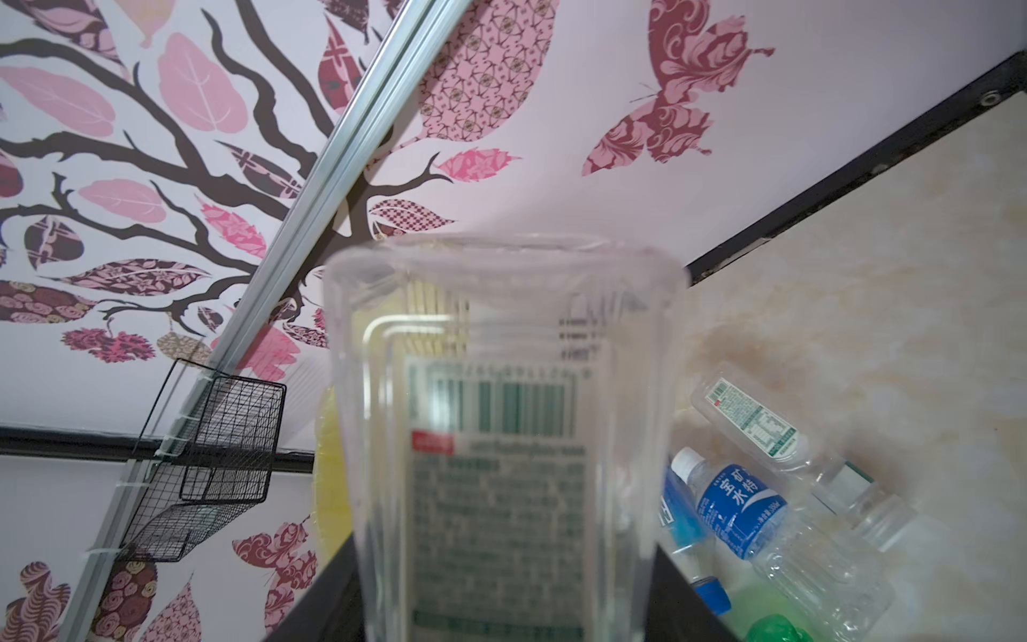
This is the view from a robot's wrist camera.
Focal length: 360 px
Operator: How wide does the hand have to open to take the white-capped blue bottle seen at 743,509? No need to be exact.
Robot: 0.06 m.
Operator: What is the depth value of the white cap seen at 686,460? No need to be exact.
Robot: 0.37 m.
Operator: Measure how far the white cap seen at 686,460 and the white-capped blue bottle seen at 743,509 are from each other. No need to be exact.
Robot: 0.06 m.
